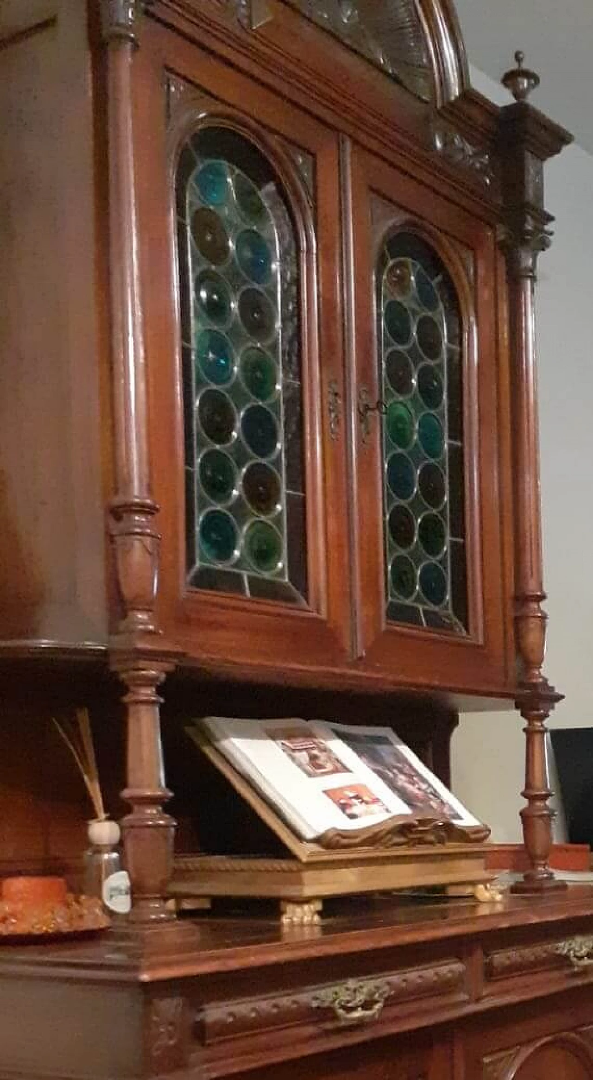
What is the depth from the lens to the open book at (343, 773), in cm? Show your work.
Edge pixels: (198, 723), (488, 834)
True span across the view ≈ 38.7 cm
Apparent span = √((488 − 198)² + (834 − 723)²) = 311 px
Focal length ≈ 1370 px
Distance from the camera = focal length × true span / apparent span = 1370 × 38.7 / 311 = 170.5 cm
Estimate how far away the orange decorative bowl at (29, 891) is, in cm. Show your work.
Edge pixels: (0, 891), (67, 891)
True span across the view ≈ 6.9 cm
Apparent span = 67 − 0 = 67 px
Distance from the camera = focal length × true span / apparent span = 1370 × 6.9 / 67 = 141.1 cm
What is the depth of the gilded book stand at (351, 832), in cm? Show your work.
Edge pixels: (175, 860), (491, 891)
True span across the view ≈ 37.0 cm
Apparent span = √((491 − 175)² + (891 − 860)²) = 318 px
Distance from the camera = focal length × true span / apparent span = 1370 × 37.0 / 318 = 159.4 cm
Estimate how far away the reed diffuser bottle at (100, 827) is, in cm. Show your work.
Edge pixels: (76, 710), (115, 915)
True span across the view ≈ 23.3 cm
Apparent span = √((115 − 76)² + (915 − 710)²) = 209 px
Distance from the camera = focal length × true span / apparent span = 1370 × 23.3 / 209 = 152.7 cm
